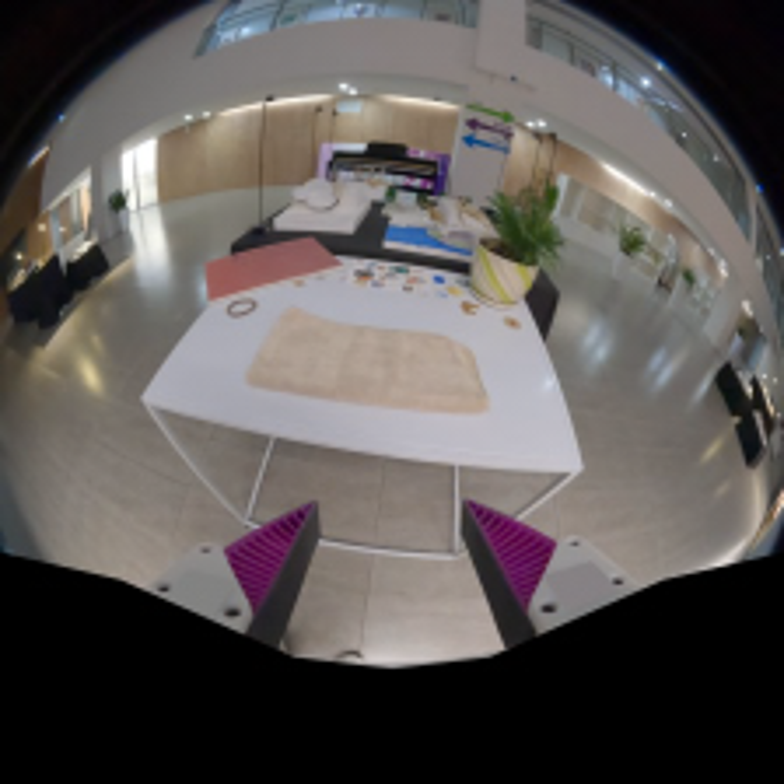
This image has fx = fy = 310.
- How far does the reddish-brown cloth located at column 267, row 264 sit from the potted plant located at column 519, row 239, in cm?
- 66.7 centimetres
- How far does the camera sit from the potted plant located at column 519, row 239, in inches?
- 23.7 inches
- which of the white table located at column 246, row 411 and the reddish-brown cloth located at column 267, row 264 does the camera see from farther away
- the reddish-brown cloth
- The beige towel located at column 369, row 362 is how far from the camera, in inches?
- 20.7 inches
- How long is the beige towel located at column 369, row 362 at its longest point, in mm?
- 391 millimetres
